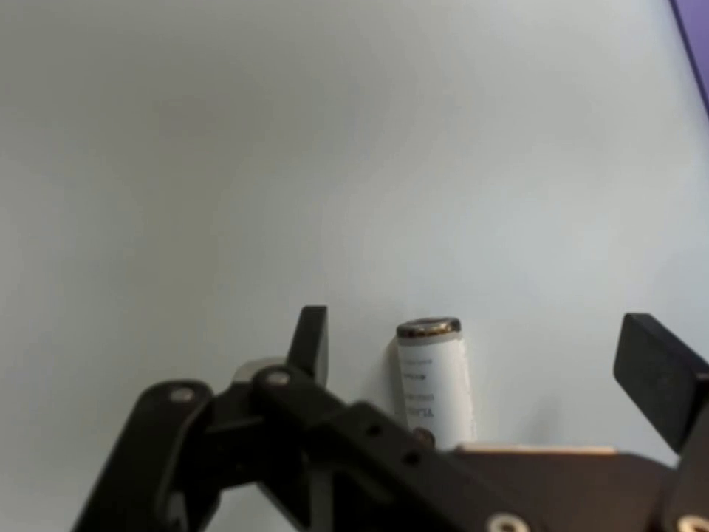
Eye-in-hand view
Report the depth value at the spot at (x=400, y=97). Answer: ~20.5 cm
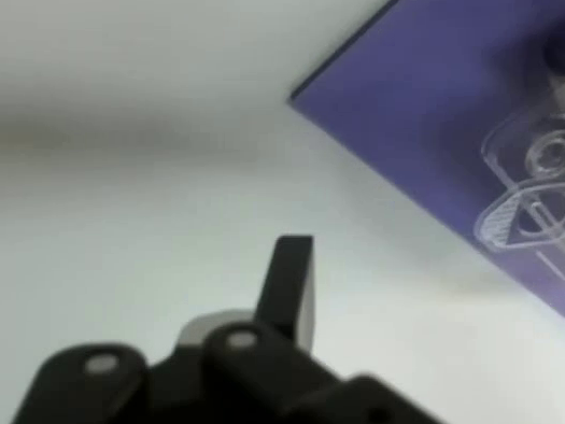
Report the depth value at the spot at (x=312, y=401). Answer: ~9.6 cm
